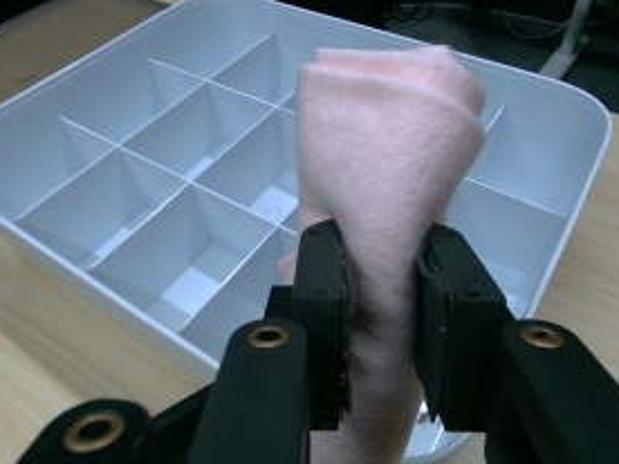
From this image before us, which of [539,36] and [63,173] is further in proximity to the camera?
[539,36]

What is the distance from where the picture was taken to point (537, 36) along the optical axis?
168.3cm

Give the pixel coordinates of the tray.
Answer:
(198, 173)

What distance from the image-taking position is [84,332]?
283mm

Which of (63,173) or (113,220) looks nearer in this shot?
(113,220)

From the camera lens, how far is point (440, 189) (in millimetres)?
89

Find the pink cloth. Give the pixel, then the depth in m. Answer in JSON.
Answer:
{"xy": [382, 153], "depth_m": 0.089}

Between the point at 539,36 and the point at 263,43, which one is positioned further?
the point at 539,36

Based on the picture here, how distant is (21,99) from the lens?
299 millimetres

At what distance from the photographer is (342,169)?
0.304ft

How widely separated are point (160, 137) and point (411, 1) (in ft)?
6.23

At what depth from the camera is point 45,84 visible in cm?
30.7

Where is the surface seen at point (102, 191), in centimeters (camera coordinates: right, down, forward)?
(-12.6, -2.5, 30.5)

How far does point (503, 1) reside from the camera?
185.9 cm

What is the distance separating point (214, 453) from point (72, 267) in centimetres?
18.3

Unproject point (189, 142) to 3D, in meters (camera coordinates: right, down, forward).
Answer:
(-0.084, -0.063, 0.348)

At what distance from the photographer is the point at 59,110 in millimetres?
321

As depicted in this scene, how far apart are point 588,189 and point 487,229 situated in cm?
6.6

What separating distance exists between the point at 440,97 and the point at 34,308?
0.29 m
